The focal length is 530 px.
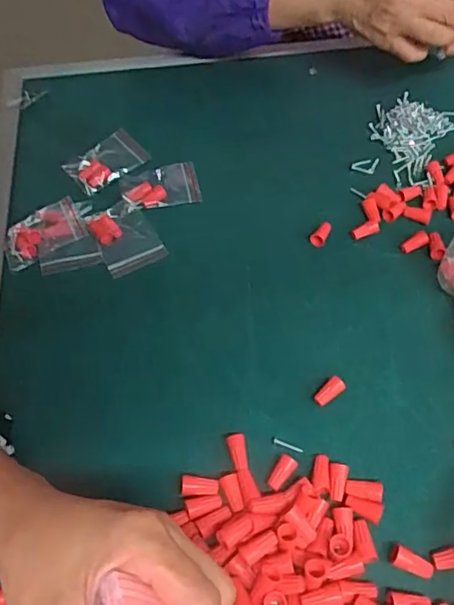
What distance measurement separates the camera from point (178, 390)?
0.385m

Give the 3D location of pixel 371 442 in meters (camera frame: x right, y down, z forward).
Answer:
(0.096, 0.093, 0.348)

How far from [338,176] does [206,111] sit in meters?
0.177

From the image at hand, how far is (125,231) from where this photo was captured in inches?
18.13

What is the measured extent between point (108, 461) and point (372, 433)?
0.579ft

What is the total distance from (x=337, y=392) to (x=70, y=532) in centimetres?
19.8

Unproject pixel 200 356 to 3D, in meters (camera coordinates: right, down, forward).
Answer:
(-0.020, 0.041, 0.402)

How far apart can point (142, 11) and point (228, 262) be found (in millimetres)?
318

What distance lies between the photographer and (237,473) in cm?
33.1

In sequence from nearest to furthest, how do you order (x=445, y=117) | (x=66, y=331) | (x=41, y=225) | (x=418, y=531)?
(x=418, y=531) < (x=66, y=331) < (x=41, y=225) < (x=445, y=117)

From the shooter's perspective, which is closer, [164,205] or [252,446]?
[252,446]

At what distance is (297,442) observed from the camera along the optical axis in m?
0.349

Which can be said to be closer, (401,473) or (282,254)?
(401,473)

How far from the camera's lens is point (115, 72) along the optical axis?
1.995ft

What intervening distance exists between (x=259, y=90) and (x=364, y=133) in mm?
145

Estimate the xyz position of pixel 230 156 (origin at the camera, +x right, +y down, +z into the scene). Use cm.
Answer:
(0.3, -15.0, 55.0)

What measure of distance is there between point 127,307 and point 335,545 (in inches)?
9.20

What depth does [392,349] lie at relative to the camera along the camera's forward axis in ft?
1.303

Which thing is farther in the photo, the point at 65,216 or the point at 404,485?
the point at 65,216

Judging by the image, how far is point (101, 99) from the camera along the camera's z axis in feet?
1.941

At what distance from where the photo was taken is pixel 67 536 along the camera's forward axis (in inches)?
9.39

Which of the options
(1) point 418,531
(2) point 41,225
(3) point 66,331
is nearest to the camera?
(1) point 418,531

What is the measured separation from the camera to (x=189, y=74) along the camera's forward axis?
61.1cm
